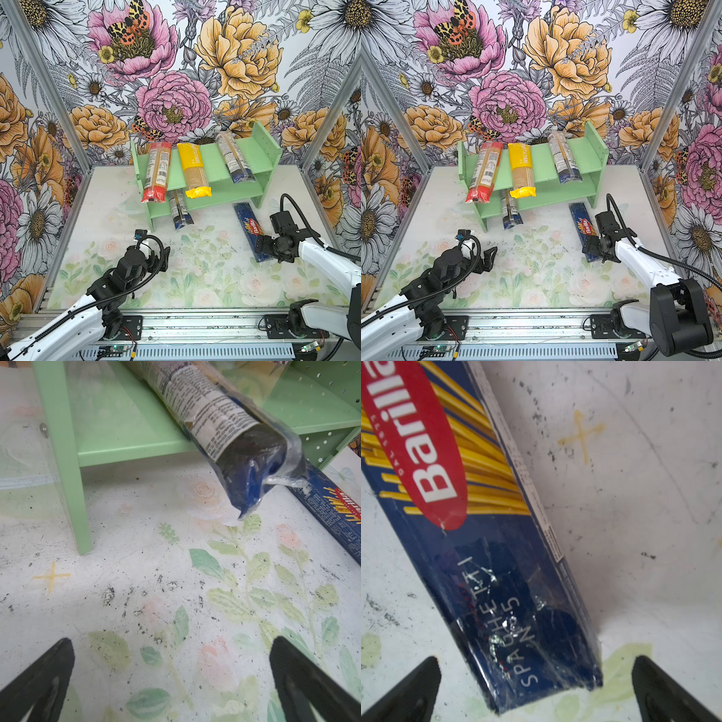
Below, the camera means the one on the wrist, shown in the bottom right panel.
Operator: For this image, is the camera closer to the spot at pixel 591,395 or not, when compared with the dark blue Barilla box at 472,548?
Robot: No
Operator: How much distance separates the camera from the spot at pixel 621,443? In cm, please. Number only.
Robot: 12
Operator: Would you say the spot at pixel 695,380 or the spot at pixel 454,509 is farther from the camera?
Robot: spot at pixel 695,380
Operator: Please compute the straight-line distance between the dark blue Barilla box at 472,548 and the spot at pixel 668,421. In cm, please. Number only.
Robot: 12
